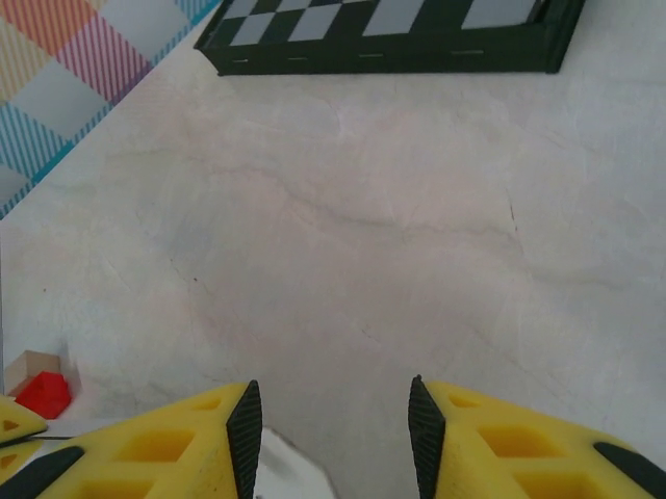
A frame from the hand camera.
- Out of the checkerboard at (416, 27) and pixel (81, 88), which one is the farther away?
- Pixel (81, 88) is more distant.
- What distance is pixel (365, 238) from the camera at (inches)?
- Close to 11.3 in.
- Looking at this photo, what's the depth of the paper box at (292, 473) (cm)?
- It's roughly 24.1 cm from the lens.
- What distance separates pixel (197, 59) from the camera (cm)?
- Looks like 51.4 cm.
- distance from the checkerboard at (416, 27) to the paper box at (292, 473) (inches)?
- approx 12.2 in
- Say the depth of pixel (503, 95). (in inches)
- I'd say 11.2 in.
